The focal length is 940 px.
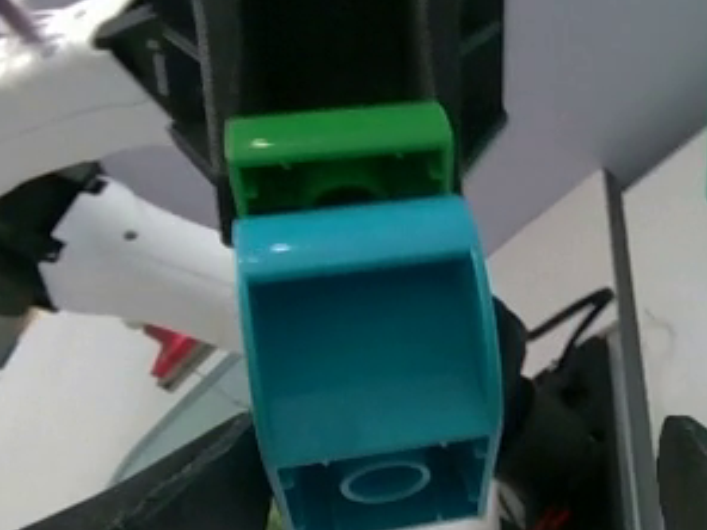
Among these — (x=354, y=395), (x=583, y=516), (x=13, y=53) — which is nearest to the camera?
(x=354, y=395)

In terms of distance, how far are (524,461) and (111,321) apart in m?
1.656

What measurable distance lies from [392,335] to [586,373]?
1.670 ft

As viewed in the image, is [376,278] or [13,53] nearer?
[376,278]

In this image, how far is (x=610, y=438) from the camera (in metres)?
0.546

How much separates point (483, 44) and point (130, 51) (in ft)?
0.660

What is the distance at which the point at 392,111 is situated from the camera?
143mm

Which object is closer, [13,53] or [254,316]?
[254,316]

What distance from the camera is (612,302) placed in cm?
64.0

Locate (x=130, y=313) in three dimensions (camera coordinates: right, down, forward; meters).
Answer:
(-0.118, 0.027, 0.526)

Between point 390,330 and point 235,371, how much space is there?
37.78 inches

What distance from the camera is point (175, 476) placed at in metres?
0.113

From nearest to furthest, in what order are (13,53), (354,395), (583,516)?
(354,395)
(13,53)
(583,516)

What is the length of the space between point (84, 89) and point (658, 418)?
0.357 meters

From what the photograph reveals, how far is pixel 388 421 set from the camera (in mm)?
121

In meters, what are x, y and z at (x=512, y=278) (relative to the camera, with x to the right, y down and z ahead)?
(0.135, 0.011, 0.788)

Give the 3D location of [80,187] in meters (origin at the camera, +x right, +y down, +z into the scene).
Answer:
(-0.141, -0.040, 0.520)

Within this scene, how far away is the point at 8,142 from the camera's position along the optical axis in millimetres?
441

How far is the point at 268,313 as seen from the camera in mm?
123

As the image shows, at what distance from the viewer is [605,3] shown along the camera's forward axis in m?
0.690

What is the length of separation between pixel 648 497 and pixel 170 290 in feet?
0.939

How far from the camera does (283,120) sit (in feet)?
0.474

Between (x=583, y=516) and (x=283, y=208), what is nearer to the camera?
(x=283, y=208)
